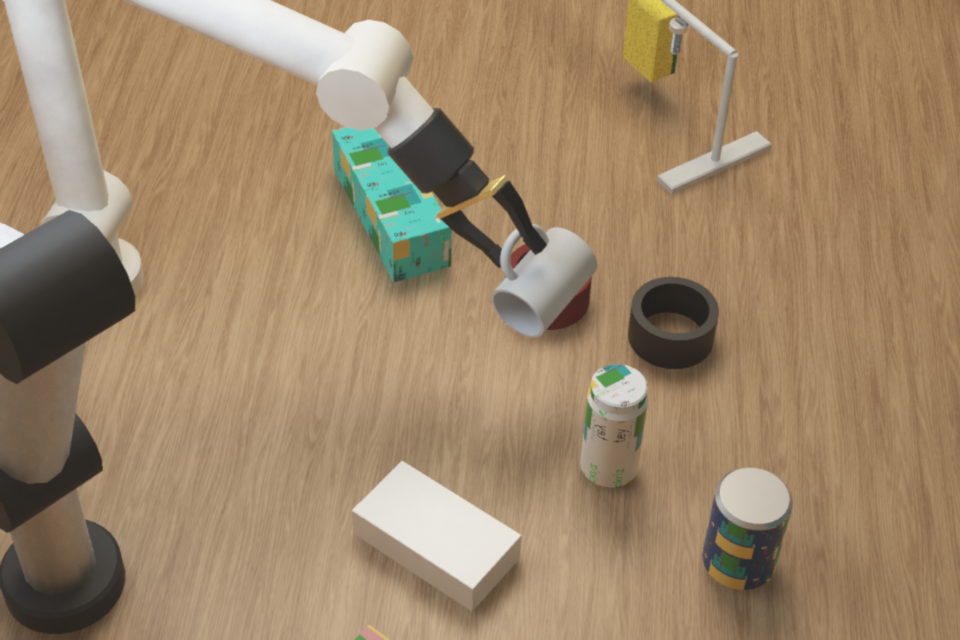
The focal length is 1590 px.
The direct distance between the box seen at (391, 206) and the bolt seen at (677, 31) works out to 0.42 m.
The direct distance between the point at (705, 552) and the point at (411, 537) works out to 0.29 m.
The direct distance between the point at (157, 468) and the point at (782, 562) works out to 0.65 m.
